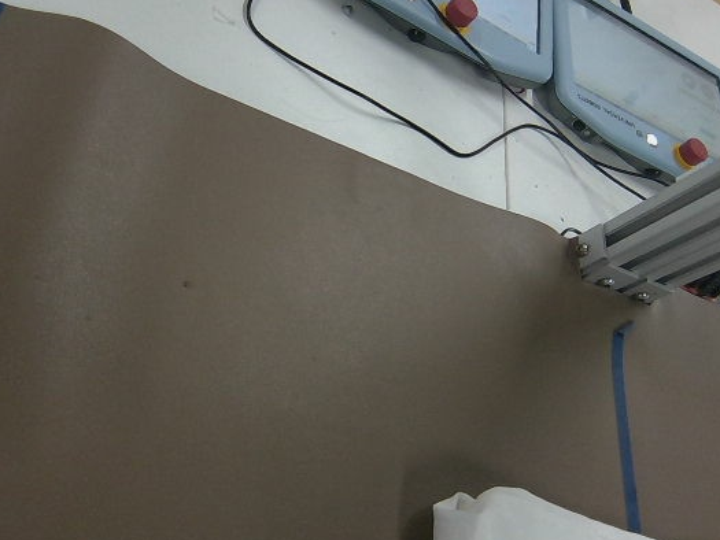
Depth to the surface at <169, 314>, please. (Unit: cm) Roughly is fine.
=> About 28 cm
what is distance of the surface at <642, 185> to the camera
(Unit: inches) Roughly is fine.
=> About 28 in
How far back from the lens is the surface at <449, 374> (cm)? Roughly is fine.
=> About 34 cm
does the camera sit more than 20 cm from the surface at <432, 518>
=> Yes
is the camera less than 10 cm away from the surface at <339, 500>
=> No
